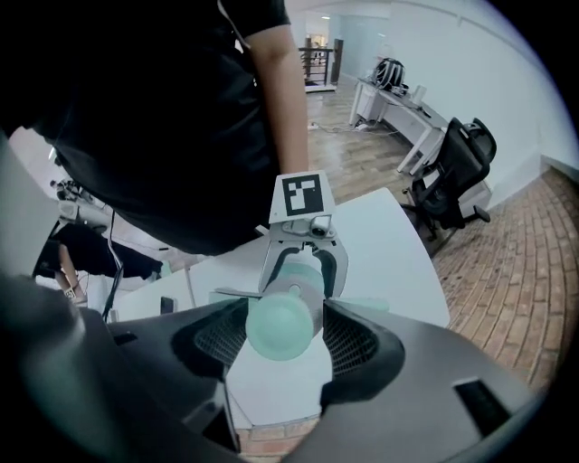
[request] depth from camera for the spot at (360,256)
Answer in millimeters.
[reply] The depth is 389 mm.
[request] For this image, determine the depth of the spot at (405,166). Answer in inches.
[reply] Approximately 54.8 in.
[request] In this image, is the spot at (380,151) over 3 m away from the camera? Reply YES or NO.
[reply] NO
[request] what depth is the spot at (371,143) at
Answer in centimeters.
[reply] 155.7 cm from the camera.
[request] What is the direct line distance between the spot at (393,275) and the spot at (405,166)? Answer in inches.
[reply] Estimated: 76.1 in.
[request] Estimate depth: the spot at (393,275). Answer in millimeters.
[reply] Around 358 mm.
